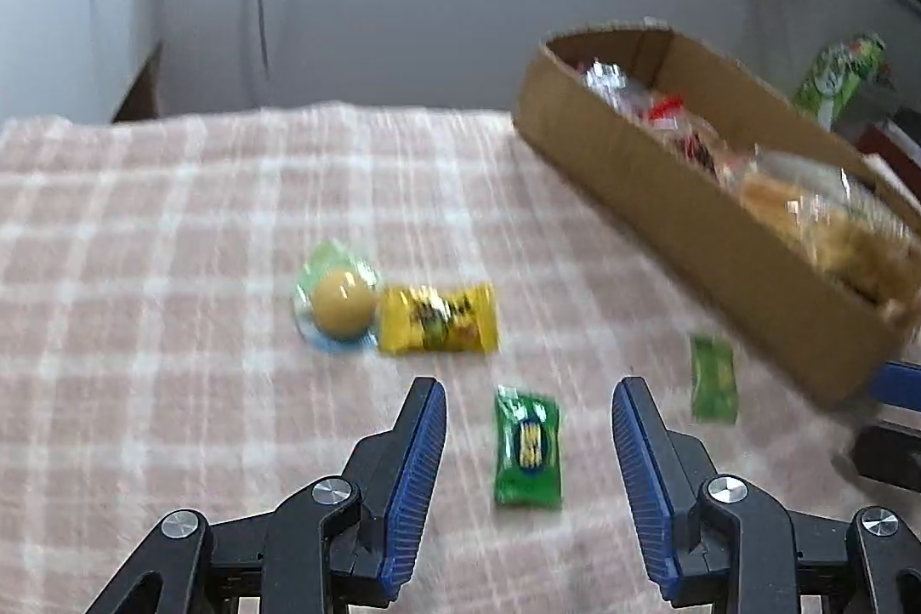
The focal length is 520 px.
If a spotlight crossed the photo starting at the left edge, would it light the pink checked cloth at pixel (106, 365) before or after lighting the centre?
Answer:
before
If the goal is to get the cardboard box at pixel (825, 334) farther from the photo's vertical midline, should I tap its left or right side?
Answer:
left
